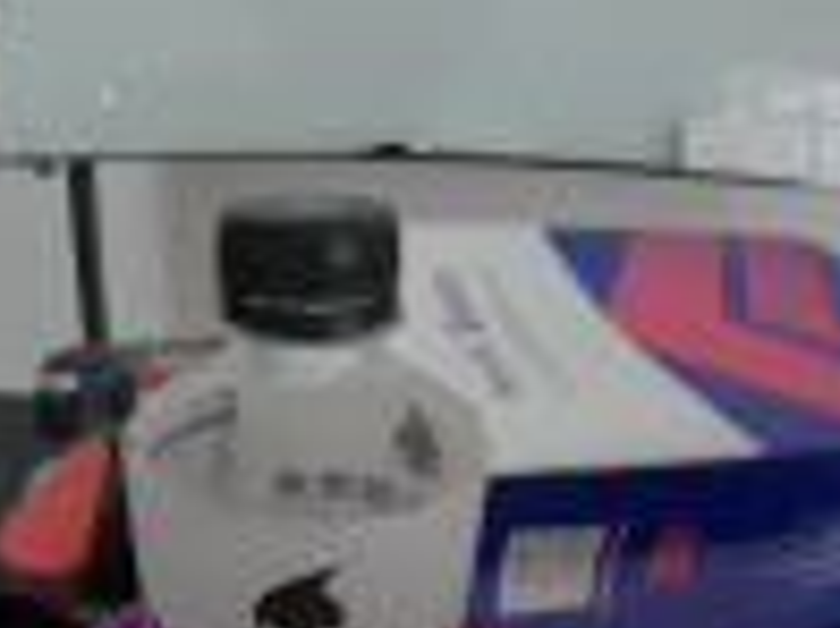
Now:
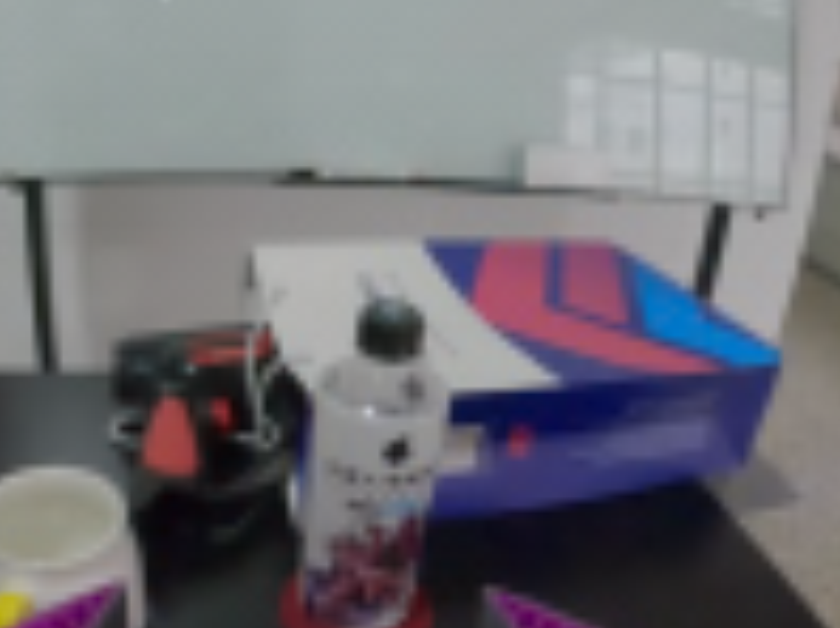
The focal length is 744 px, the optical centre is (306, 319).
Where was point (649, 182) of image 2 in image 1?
[836, 175]
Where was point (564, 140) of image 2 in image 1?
[732, 115]
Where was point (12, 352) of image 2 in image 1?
hidden
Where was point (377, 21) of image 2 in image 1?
out of view
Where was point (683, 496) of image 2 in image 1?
out of view
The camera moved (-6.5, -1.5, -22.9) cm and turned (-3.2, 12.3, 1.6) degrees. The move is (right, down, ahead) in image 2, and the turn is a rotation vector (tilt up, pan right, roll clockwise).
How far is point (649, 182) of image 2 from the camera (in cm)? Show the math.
Match in image 1: (836, 175)
Lens distortion: too large to triangulate
Depth ≈ 98.2 cm
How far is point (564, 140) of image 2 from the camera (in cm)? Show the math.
Match in image 1: (732, 115)
Lens distortion: too large to triangulate
Depth ≈ 94.1 cm
